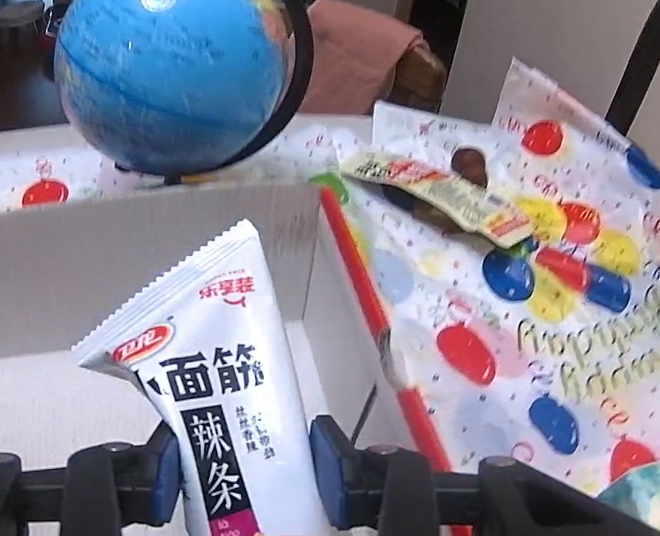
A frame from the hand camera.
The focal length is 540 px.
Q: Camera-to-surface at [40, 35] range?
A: 225.0 centimeters
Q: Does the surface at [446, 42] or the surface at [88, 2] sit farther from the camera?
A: The surface at [446, 42]
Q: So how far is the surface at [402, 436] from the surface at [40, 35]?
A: 280.6 centimeters
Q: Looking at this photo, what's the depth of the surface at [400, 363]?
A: 21.9 centimeters
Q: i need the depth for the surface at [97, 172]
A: 43.1 centimeters
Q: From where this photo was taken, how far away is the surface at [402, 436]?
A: 20.4 centimeters
